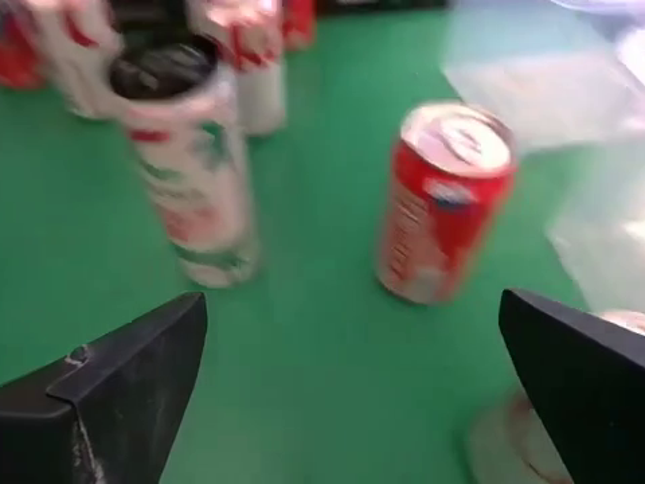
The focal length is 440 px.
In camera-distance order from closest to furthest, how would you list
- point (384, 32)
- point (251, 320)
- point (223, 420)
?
point (223, 420) < point (251, 320) < point (384, 32)

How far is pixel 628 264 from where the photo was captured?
262mm

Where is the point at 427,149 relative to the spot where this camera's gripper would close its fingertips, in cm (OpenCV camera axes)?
(4.1, -6.4, 10.8)

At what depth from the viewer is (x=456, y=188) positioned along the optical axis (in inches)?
8.32

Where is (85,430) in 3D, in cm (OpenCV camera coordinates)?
(-3.3, 2.7, 6.1)

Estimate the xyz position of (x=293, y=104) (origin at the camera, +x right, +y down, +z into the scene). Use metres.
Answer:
(-0.028, -0.135, 0.430)

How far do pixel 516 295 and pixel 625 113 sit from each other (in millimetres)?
191

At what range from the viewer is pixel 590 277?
0.300 meters

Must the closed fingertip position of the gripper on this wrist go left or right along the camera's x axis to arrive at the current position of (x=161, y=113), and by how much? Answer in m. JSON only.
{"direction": "left", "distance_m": 0.081}

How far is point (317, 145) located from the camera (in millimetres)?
394

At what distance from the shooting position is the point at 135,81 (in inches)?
7.78

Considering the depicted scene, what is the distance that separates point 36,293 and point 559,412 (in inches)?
12.80

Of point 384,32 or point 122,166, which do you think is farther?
point 384,32

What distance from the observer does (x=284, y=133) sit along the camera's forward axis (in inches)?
15.85

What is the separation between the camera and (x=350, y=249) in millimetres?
328

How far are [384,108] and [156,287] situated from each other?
269mm

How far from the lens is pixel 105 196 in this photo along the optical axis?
354mm

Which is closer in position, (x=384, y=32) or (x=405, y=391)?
(x=405, y=391)

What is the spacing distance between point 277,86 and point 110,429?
351 millimetres

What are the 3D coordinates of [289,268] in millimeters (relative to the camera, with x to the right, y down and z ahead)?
(-24, 19, 317)

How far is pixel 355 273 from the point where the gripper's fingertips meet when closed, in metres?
0.207

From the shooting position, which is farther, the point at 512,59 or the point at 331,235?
the point at 512,59

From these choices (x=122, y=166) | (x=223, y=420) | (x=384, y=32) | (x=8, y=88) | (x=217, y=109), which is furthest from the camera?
(x=384, y=32)

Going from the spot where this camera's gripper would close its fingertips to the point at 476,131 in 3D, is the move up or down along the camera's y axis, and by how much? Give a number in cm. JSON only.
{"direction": "up", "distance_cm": 7.6}

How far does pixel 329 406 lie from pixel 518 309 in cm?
18.6

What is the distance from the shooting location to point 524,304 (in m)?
0.097

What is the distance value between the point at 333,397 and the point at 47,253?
233 mm
